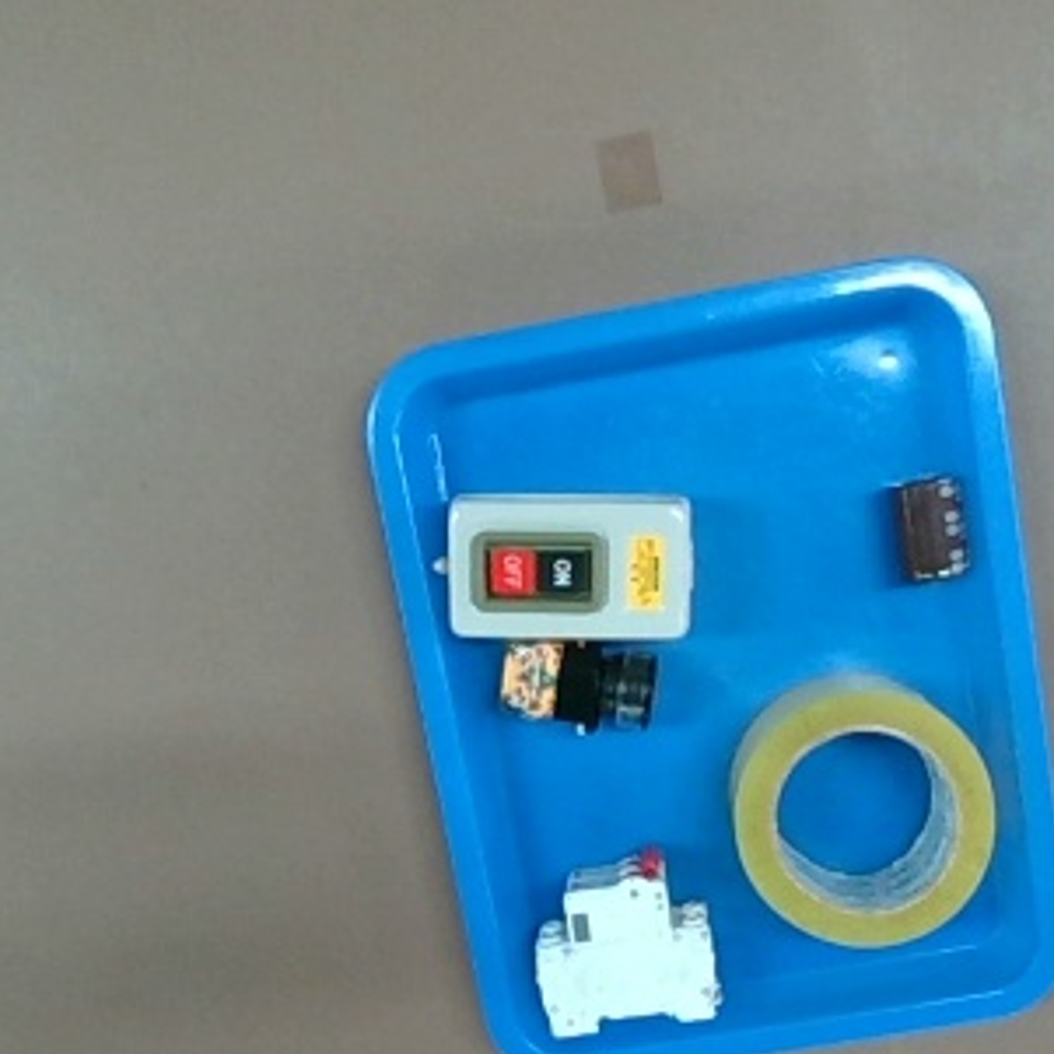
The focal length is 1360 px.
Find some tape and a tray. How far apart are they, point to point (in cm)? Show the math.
Tape: pixel (901, 901), depth ≈ 59.3 cm
Tray: pixel (782, 400), depth ≈ 59.5 cm
Difference across the image ≈ 22.5 cm
Depth difference = 59.5 - 59.3 = 0.2 cm
Distance = √(difference across the image² + depth difference²) = √(22.5² + 0.2²) = 22.5 cm
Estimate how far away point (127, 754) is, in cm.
63.6
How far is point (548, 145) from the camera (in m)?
0.58
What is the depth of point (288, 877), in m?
0.64
